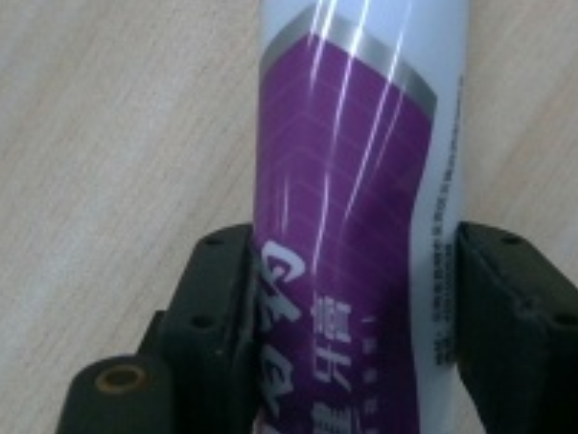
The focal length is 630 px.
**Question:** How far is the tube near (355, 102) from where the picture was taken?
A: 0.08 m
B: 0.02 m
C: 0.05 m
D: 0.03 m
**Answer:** A

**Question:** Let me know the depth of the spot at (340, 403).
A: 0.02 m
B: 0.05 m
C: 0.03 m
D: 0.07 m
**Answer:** D

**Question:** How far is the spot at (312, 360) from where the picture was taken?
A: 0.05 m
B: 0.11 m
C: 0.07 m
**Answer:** C

